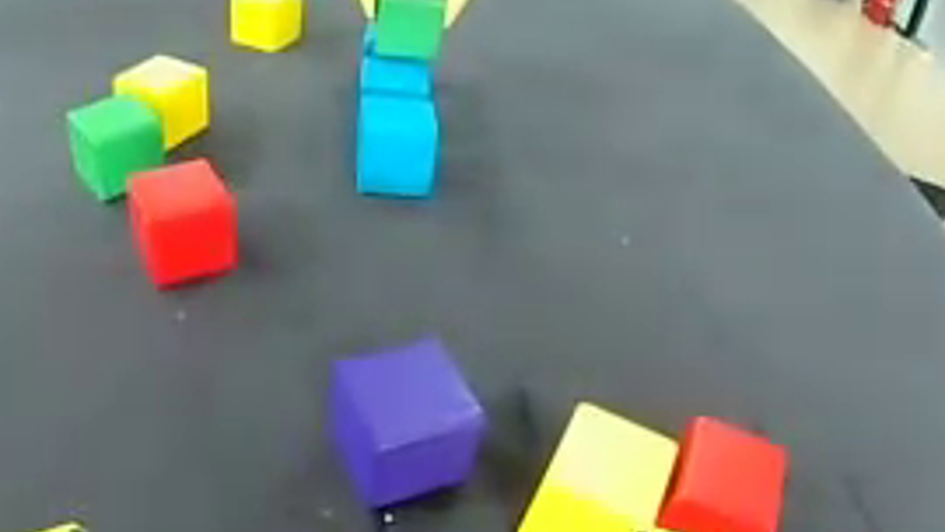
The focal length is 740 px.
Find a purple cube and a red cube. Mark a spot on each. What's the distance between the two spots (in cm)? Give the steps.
Purple cube: pixel (407, 411), depth ≈ 18.1 cm
Red cube: pixel (180, 208), depth ≈ 23.5 cm
Difference in the image plane ≈ 9.2 cm
Depth difference = 23.5 - 18.1 = 5.4 cm
Straight-line distance = sqrt(difference in the image plane^2 + depth difference^2) = sqrt(9.2^2 + 5.4^2) = 10.7 cm
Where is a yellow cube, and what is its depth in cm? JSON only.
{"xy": [600, 495], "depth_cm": 16.6}
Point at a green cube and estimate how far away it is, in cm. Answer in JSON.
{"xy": [110, 131], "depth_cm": 26.9}
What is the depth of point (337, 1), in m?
0.469
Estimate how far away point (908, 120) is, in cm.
242.3
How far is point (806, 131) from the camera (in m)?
0.407
